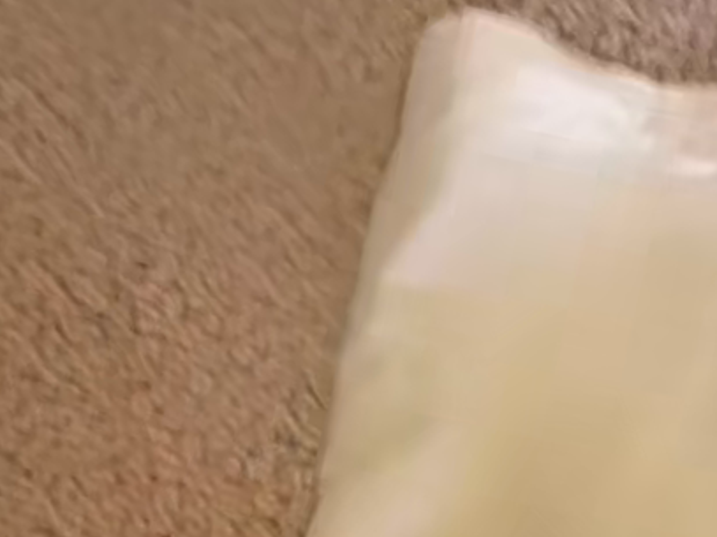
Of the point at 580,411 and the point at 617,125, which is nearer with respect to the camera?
the point at 580,411

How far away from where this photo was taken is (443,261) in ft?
1.96

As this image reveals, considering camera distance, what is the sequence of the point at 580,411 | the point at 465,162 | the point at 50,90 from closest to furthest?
1. the point at 580,411
2. the point at 465,162
3. the point at 50,90

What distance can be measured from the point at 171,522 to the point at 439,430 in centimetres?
12.7

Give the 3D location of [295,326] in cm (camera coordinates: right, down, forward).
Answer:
(-3.0, 2.8, 62.2)

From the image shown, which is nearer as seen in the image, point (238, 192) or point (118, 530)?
point (118, 530)

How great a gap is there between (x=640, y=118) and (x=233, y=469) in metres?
0.27

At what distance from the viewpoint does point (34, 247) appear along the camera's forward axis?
649 mm

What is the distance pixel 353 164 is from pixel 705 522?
0.850 ft

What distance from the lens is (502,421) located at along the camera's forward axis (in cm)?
56.0

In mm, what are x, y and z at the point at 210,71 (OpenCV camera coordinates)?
(-77, -104, 694)

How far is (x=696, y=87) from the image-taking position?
673 millimetres

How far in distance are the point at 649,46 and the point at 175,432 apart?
330 mm

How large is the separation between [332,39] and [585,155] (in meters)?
0.16

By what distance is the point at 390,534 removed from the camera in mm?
530

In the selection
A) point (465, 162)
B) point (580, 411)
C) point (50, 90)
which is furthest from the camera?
point (50, 90)

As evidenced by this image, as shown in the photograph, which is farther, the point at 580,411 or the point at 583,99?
the point at 583,99

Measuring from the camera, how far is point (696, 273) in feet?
1.97

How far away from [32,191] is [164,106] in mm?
80

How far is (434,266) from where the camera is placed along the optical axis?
0.60m

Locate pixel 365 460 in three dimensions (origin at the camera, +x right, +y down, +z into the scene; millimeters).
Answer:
(3, 84, 558)

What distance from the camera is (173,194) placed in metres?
0.66

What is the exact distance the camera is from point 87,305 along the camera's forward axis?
0.63 m
